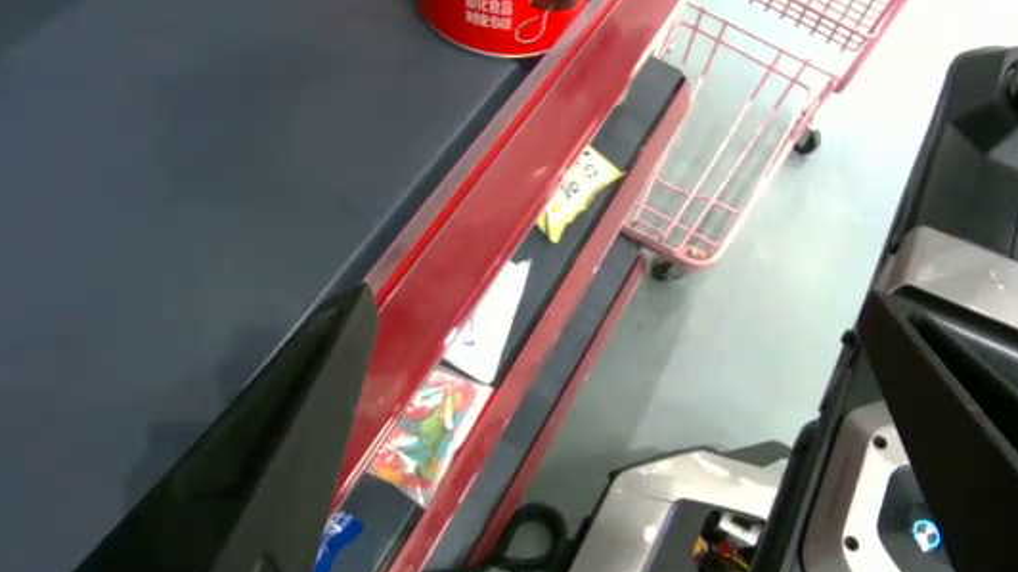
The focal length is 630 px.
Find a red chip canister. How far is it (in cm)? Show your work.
Position in the image: (506, 20)
Opposite edges: (425, 20), (573, 20)
Span in pixels = 573 - 425 = 148 px
Physical span ≈ 5.5 cm
Depth = focal length · physical span / span in pixels = 630 · 5.5 / 148 = 23.4 cm
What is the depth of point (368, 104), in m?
0.21
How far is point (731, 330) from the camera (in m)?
1.29
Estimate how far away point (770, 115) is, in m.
1.47
